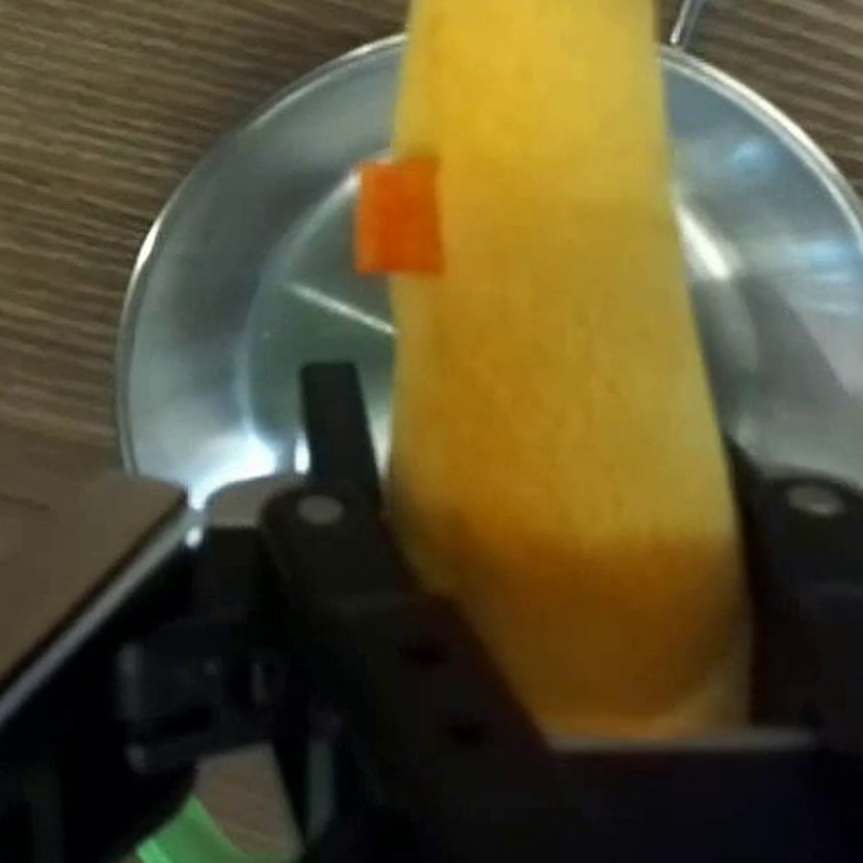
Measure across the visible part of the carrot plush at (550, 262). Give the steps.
Physical size ≈ 2.9 cm
Edges: (391, 285), (679, 244)
Size in the image = sqrt((679 - 391)^2 + (285 - 244)^2) = 291 px
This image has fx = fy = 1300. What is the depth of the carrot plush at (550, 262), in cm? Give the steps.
Depth = focal length * physical size / size in the image = 1300 * 2.9 / 291 = 13.0 cm
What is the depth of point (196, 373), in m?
0.25
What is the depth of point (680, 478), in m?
0.12
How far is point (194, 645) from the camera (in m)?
0.11
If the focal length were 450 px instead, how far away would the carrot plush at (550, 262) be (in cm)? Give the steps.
Depth = focal length * physical size / size in the image = 450 * 2.9 / 291 = 4.5 cm
